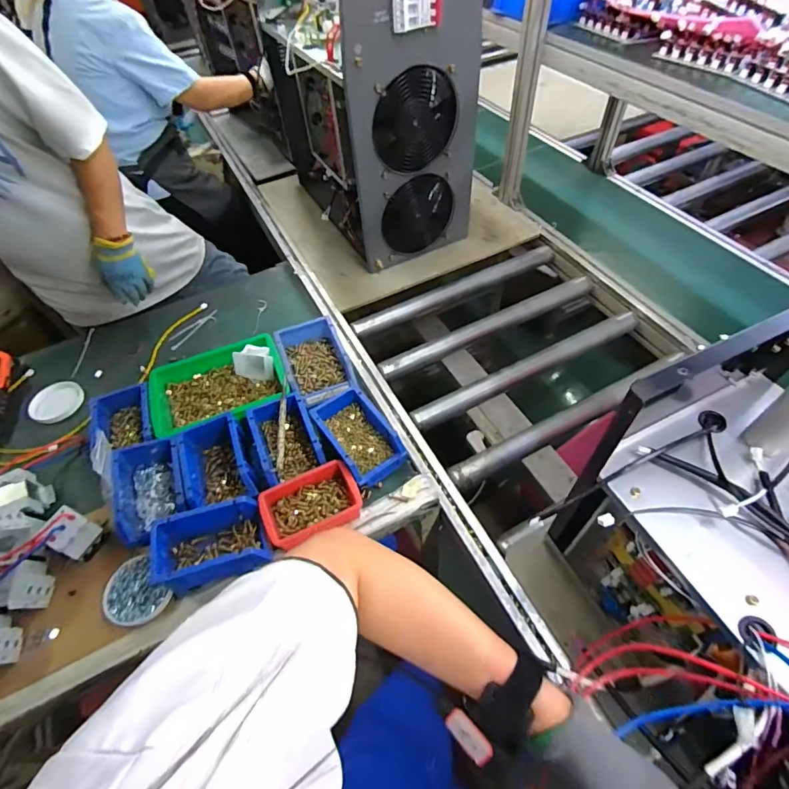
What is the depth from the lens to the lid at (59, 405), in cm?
93.2
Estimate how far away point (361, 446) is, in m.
0.76
